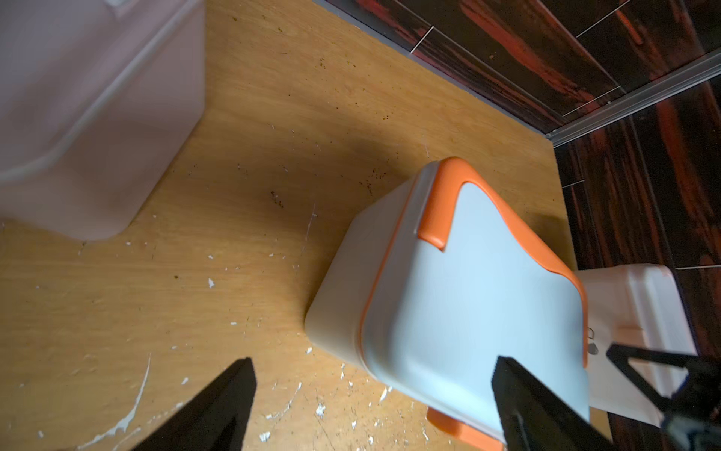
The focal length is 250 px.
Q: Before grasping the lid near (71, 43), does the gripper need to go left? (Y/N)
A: Y
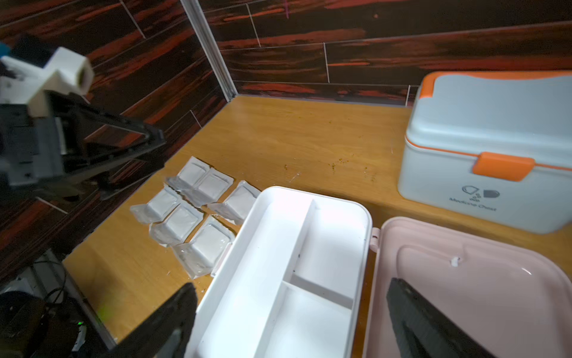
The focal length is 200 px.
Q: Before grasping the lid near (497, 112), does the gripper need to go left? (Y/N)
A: N
